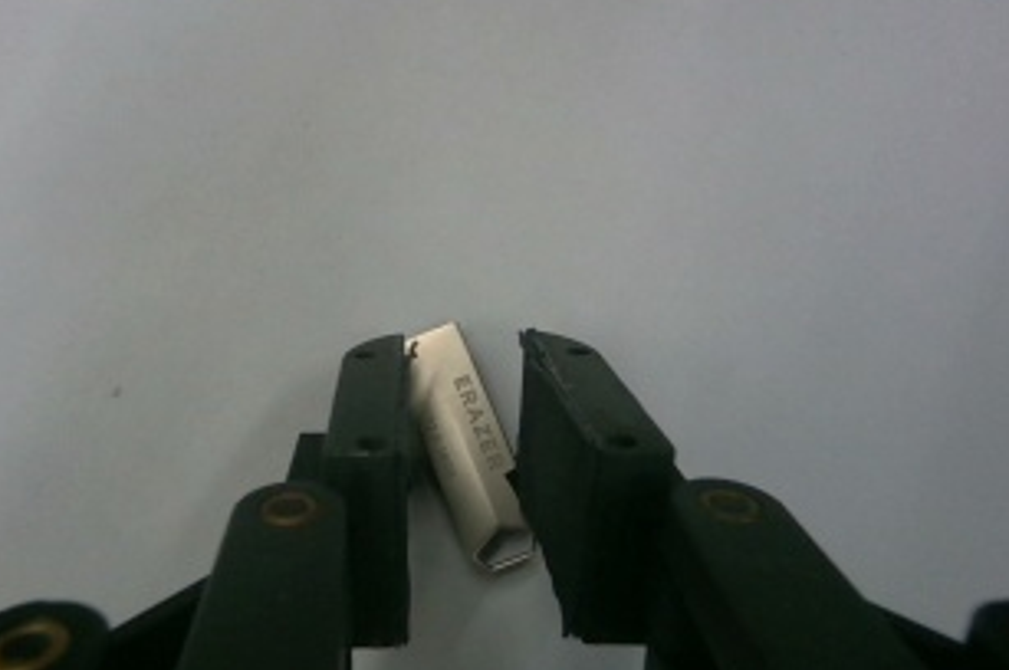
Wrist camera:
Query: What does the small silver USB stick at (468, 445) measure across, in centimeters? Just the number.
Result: 1.0
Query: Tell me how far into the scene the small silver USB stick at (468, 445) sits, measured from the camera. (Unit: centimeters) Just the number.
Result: 9.4
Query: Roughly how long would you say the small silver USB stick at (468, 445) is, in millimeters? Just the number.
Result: 39
